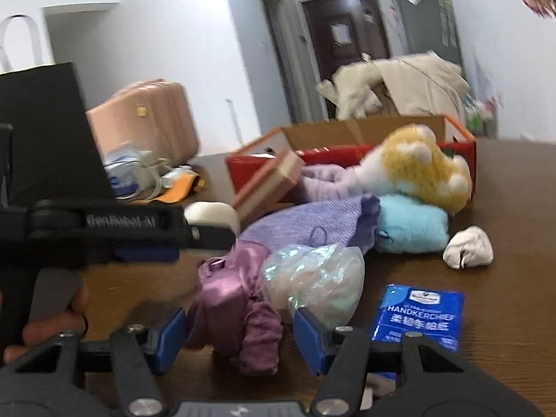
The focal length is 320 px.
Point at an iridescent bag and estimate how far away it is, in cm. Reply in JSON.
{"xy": [317, 277], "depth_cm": 18.1}
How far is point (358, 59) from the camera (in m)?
3.85
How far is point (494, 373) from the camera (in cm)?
12.8
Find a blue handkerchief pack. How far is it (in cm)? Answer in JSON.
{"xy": [419, 315], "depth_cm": 15.9}
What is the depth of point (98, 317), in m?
0.29
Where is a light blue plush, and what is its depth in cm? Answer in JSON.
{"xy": [411, 226], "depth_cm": 24.0}
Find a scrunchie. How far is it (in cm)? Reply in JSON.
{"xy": [235, 303], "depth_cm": 15.7}
